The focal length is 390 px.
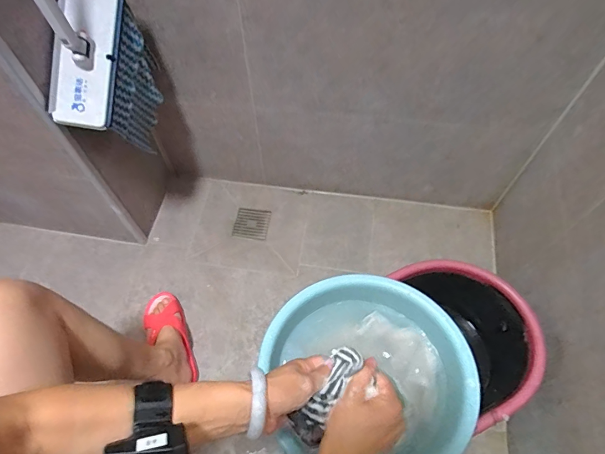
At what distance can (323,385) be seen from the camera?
43.1cm

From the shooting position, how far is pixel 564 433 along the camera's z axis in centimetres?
60.8

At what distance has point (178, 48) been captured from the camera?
2.659 feet

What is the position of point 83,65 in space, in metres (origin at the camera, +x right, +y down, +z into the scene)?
(-0.374, -0.274, 0.641)

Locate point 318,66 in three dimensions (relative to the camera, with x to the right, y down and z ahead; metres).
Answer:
(0.026, -0.309, 0.783)

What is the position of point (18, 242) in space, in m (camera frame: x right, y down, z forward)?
(-0.802, 0.043, 1.016)

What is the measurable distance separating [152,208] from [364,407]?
81.0cm

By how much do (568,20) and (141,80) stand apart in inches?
28.48

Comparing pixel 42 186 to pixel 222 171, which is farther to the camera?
pixel 222 171

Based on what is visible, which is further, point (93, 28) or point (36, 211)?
point (36, 211)

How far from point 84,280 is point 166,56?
1.966 ft

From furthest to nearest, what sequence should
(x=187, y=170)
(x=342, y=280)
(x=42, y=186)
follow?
1. (x=187, y=170)
2. (x=42, y=186)
3. (x=342, y=280)

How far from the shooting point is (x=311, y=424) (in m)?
0.422

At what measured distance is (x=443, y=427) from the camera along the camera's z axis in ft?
1.744

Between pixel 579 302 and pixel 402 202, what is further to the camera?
pixel 402 202

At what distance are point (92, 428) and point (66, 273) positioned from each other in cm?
79.3

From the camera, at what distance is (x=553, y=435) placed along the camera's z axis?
63.4 centimetres

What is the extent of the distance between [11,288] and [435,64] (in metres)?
0.768

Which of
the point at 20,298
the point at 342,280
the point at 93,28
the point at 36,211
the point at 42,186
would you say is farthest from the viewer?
the point at 36,211

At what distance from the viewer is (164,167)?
1.165 meters

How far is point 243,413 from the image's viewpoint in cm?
38.0

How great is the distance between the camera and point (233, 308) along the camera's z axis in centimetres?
94.9

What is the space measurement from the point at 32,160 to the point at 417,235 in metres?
0.916
